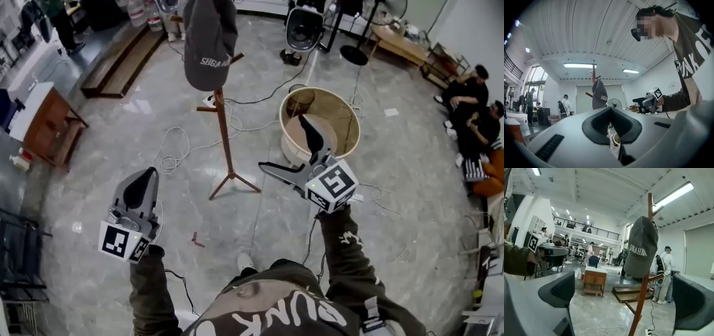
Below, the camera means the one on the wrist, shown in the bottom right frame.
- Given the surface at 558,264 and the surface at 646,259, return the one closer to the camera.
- Looks like the surface at 646,259.
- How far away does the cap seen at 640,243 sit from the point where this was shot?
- 0.29 m from the camera.
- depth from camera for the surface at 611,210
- Somewhere near 2.45 m.
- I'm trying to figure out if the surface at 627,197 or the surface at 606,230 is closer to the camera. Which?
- It's the surface at 627,197.
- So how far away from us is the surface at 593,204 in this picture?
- 2.29 m or so.
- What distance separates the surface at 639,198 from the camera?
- 1.62 m, roughly.
